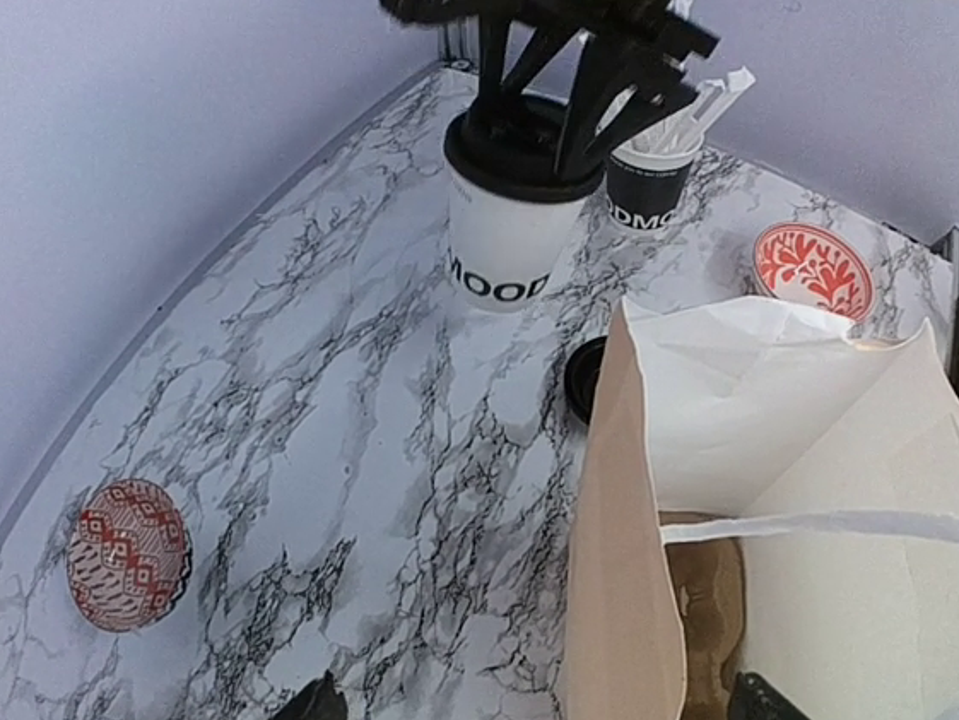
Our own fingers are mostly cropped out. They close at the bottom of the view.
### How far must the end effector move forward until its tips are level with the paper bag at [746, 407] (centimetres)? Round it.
13 cm

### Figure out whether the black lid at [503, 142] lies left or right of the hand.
left

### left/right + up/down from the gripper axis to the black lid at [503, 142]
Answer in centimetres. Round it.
left: 1 cm / up: 10 cm

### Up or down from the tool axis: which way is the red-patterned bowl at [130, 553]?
down

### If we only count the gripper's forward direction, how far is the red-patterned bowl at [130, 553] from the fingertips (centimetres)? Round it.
24 cm

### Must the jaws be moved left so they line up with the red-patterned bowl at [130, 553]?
yes

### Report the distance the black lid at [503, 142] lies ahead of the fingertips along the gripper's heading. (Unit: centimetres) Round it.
23 cm

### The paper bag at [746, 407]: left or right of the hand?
right

